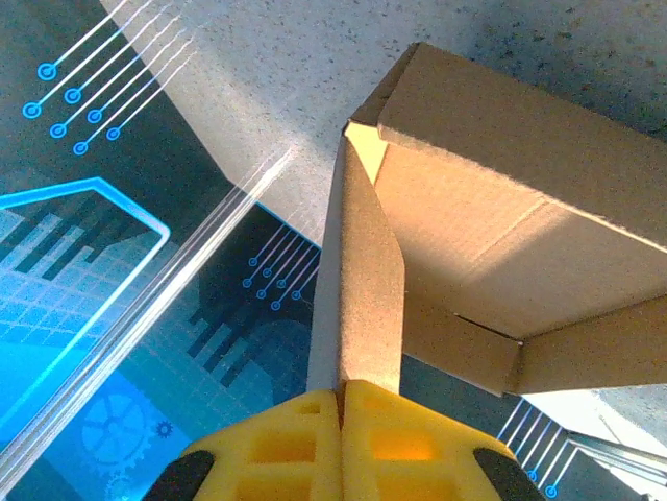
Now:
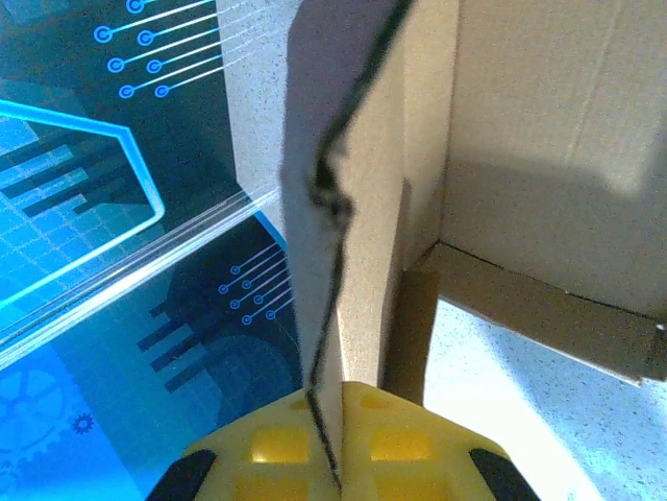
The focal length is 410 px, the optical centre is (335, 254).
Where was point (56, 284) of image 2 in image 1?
[103, 321]
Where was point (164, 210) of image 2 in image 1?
[168, 229]
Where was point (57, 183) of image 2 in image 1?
[60, 245]
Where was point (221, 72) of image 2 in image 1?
[162, 92]
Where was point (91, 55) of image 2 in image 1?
[31, 132]
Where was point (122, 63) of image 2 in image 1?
[63, 126]
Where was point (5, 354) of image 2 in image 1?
[86, 387]
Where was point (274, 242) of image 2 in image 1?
[282, 224]
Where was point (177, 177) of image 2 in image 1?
[167, 198]
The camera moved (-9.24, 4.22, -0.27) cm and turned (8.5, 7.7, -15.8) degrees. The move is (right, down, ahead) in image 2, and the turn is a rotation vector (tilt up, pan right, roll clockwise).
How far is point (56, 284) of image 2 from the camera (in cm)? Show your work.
Same point in image 1: (103, 321)
Lens distortion: small
Corrected for the turn = (103, 321) rotated by (-8.5, -7.7, 15.8) degrees = (-3, 311)
Parallax in x = -3 − 56 = -59 px
Pixels from centre = -3 − 335 = -338 px
Depth = (focal length × move right − pixels from centre × move ahead) / parallax = (410 × (-9.24) − (-338) × (-0.27)) / (-59) = (-3788.4 − 91.26) / (-59) = -3879.66 / (-59) = 65.8 cm
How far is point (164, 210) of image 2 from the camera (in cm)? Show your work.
Same point in image 1: (168, 229)
Lens distortion: small
Corrected for the turn = (168, 229) rotated by (-8.5, -7.7, 15.8) degrees = (107, 234)
Parallax in x = 107 − 164 = -57 px
Pixels from centre = 107 − 335 = -228 px
Depth = (focal length × move right − pixels from centre × move ahead) / parallax = (410 × (-9.24) − (-228) × (-0.27)) / (-57) = (-3788.4 − 61.56) / (-57) = -3849.96 / (-57) = 67.5 cm
